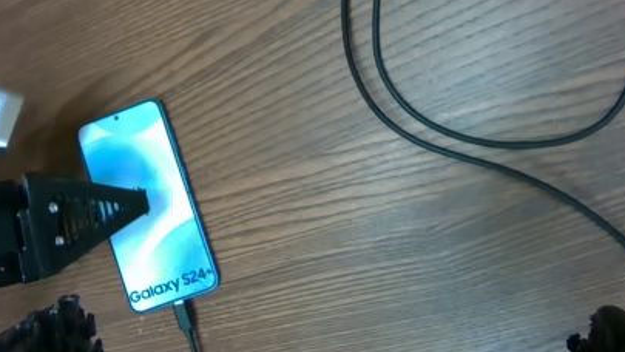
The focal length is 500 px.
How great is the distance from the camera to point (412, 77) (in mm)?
345

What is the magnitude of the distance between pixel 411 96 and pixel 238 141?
0.450 ft

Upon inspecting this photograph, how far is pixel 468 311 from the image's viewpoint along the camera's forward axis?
0.346m

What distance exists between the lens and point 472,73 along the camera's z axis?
33.1cm

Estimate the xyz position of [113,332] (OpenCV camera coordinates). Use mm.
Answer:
(-167, 132, 442)

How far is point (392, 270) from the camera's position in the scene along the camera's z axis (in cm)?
36.1

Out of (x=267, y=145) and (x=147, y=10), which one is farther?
(x=147, y=10)

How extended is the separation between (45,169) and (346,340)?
29.8 cm

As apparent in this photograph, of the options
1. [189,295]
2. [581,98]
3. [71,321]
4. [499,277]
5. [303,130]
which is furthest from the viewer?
[189,295]

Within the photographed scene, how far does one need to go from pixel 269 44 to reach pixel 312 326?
215 mm

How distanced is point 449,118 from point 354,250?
0.387 ft

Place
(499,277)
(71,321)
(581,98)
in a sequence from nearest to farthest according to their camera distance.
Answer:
(71,321) < (581,98) < (499,277)

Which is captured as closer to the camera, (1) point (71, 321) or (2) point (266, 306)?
(1) point (71, 321)

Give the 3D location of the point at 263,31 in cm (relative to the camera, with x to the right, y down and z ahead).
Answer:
(-3.7, -11.0, 37.8)

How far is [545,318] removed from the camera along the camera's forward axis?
13.00 inches

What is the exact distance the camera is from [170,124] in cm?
40.8

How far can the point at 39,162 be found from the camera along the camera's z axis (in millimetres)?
454

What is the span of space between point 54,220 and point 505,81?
31.2 cm

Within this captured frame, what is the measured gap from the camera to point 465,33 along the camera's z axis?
1.085ft

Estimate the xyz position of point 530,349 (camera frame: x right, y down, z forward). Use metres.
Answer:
(0.148, 0.117, 0.335)

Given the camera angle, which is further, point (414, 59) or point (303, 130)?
point (303, 130)

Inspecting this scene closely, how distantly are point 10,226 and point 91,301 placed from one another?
0.478ft

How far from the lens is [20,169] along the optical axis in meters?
0.462
